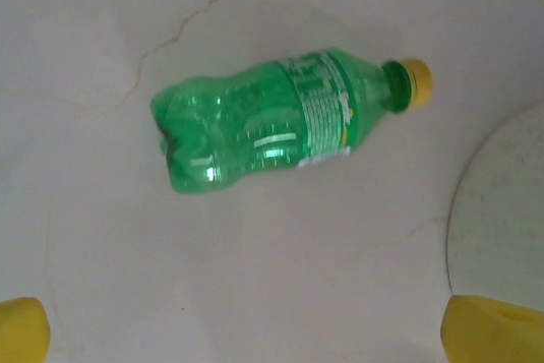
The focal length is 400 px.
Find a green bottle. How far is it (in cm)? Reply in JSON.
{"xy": [305, 109], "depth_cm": 19.8}
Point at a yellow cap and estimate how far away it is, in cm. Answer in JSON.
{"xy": [418, 72], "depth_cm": 22.7}
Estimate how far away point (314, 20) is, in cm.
26.4
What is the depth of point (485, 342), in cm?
7.9
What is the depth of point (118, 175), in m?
0.24
